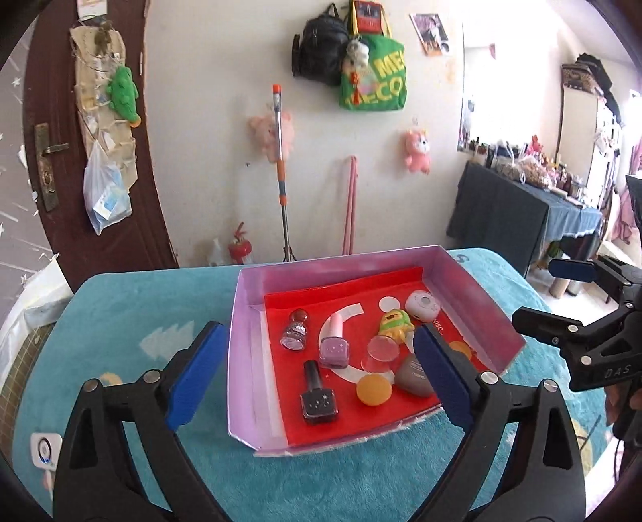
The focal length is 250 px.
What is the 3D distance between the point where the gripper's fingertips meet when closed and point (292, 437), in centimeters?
15.6

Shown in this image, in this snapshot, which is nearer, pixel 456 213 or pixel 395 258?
pixel 395 258

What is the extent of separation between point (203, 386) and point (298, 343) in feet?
0.670

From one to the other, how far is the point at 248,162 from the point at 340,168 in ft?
1.524

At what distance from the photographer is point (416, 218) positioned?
146.2 cm

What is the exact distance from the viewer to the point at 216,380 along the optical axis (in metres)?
0.246

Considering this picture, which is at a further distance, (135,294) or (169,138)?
(169,138)

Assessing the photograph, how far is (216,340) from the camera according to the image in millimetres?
100

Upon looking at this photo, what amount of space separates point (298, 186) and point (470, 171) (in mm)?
1052

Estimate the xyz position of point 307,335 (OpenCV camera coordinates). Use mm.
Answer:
(-14, 102, 309)

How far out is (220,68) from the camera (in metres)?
0.840

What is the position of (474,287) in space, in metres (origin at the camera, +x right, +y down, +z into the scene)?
(0.215, 0.043, 0.292)

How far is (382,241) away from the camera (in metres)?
1.514

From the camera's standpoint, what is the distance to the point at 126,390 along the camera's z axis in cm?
5.4

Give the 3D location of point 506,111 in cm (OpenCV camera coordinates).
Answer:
(129.2, -99.6, 111.8)

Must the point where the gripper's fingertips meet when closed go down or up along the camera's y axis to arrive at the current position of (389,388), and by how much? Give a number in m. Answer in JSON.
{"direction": "down", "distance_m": 0.103}

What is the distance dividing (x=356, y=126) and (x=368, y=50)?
1.385 feet

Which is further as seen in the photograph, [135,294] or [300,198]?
[300,198]

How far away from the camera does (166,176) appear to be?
107.6 cm

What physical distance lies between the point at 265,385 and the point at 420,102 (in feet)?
4.619

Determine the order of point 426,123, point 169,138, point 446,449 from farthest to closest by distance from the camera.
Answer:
point 426,123
point 169,138
point 446,449

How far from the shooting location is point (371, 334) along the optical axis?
0.310 m

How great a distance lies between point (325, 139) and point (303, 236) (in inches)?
21.87

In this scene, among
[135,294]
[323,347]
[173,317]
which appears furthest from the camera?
[135,294]

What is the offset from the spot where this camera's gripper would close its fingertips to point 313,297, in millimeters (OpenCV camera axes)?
(-8, 24, 217)

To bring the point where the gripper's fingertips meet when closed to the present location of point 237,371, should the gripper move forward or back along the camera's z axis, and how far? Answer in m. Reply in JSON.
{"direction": "forward", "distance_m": 0.082}

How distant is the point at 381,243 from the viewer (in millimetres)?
1526
